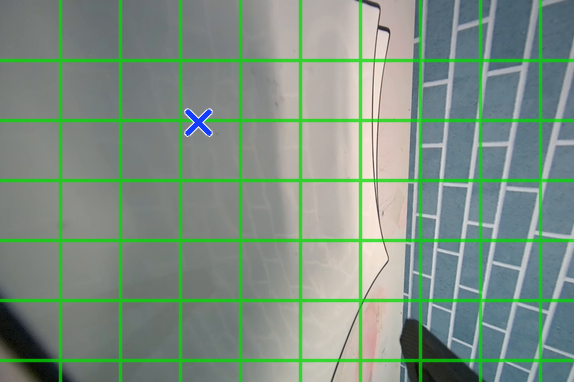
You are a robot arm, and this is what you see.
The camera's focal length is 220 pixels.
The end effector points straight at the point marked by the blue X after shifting 46 millimetres to the left and 72 millimetres up.
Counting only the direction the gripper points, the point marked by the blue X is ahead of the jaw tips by 46 millimetres.
